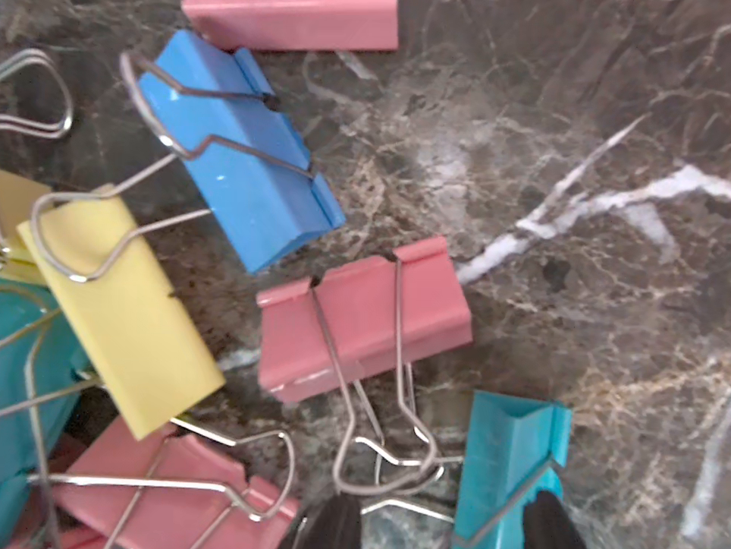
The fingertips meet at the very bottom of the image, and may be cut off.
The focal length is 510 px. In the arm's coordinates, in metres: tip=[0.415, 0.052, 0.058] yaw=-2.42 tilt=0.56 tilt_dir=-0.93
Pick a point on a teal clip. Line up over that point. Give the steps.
Teal clip: pixel (503, 511)
Spot straight below the gripper: (429, 447)
Gap right in the picture ≈ 0.018 m
Gap up in the picture ≈ -0.009 m
Picture right, in the arm's axes = (cos(yaw), sin(yaw)) = (cos(-2.42), sin(-2.42)) = (-0.751, -0.661)
Picture up, in the arm's axes = (-sin(yaw), cos(yaw)) = (0.661, -0.751)
Move = gap right × picture right + gap up × picture up = 0.018 × (-0.751, -0.661) + (-0.009) × (0.661, -0.751) = (-0.019, -0.005) m
New position = tip + move = (0.415, 0.052) + (-0.019, -0.005) = (0.396, 0.047) m
Distance to move = √((-0.019)² + (-0.005)²) = 0.01965 m
Lined up already (within 0.02 m)? 0.01965 < 0.02, so yes
